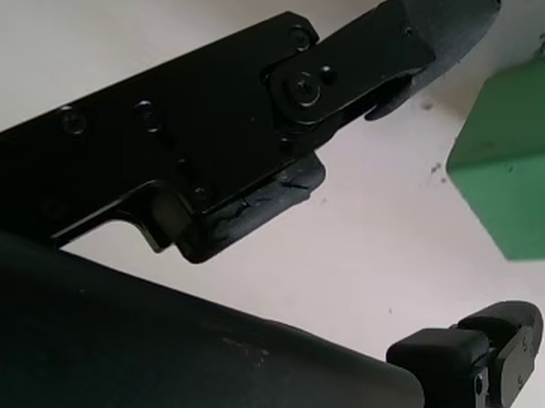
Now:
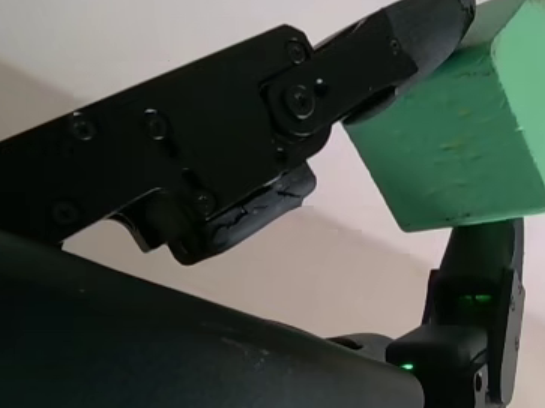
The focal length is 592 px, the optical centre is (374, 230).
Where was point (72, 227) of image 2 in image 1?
on the gripper
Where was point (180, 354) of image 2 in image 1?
on the gripper
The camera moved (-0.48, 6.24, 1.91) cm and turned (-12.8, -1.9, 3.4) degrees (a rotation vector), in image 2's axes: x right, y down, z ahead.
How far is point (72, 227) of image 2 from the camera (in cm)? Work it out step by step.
Same point in image 1: it moves with the camera, so can't triangulate
Estimated depth ≈ 7.4 cm
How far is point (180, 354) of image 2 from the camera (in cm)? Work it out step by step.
Same point in image 1: it moves with the camera, so can't triangulate
Estimated depth ≈ 6.1 cm
